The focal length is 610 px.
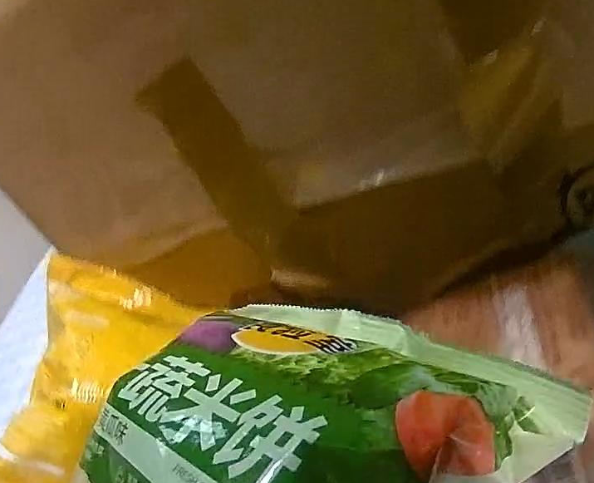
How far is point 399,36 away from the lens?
18.5 centimetres

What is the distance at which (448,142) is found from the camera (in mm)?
204

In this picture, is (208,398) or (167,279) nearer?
(208,398)

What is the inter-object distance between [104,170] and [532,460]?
19.5 cm

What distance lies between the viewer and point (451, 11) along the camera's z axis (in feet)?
0.578

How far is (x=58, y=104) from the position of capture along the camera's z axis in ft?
0.739

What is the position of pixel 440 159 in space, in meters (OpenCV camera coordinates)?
(0.049, -0.029, 0.208)

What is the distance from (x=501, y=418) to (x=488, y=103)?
11.2 centimetres

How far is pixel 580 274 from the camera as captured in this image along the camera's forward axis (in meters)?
0.199

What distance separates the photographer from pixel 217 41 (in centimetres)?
19.7

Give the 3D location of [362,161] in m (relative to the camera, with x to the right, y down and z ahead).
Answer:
(0.023, -0.028, 0.216)

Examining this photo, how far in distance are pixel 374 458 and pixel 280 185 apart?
0.142m

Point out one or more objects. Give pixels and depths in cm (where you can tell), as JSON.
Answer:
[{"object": "yellow bag", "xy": [57, 406]}, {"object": "green bag", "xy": [273, 471], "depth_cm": 9.5}, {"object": "tan box", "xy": [339, 55], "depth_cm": 19.3}]

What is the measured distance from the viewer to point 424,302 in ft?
0.780

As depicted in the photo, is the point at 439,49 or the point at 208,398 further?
the point at 439,49

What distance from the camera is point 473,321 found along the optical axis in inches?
8.24

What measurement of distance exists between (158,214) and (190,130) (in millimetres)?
47
